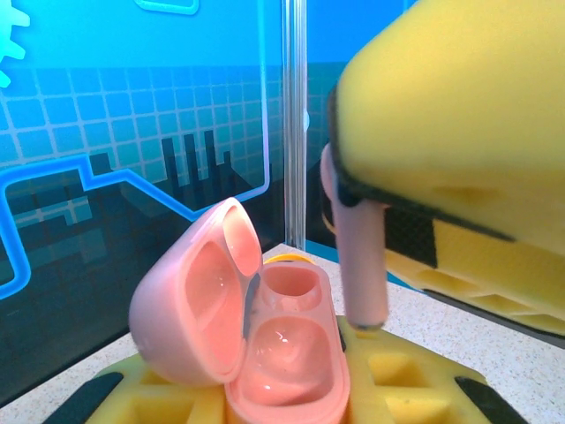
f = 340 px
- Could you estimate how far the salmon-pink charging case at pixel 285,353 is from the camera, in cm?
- 7cm
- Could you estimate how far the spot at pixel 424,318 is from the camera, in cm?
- 58cm
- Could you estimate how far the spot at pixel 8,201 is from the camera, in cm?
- 40cm
